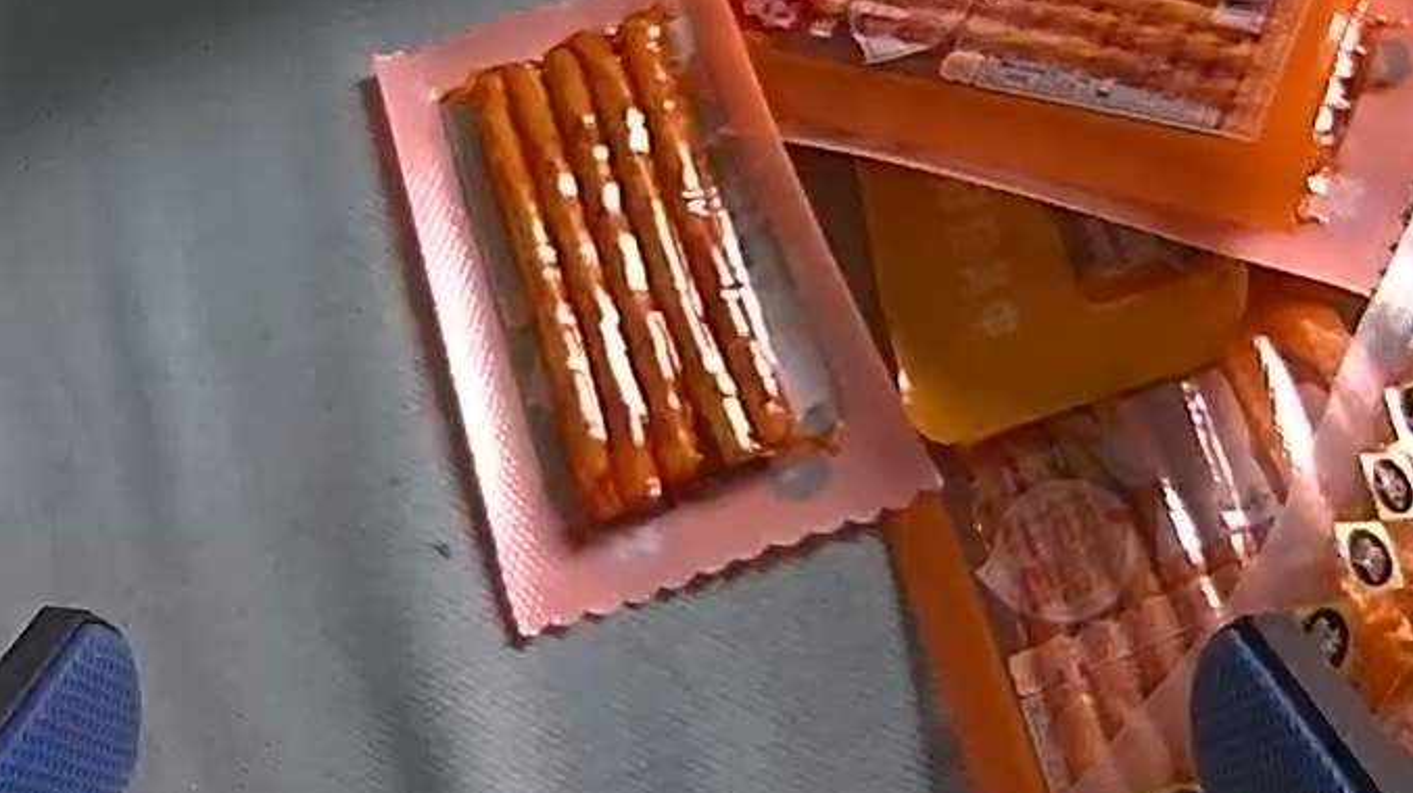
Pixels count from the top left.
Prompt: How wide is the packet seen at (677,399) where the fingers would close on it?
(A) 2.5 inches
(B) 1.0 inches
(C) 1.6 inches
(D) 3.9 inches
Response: (A) 2.5 inches

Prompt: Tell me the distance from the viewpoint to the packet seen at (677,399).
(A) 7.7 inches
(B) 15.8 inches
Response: (A) 7.7 inches

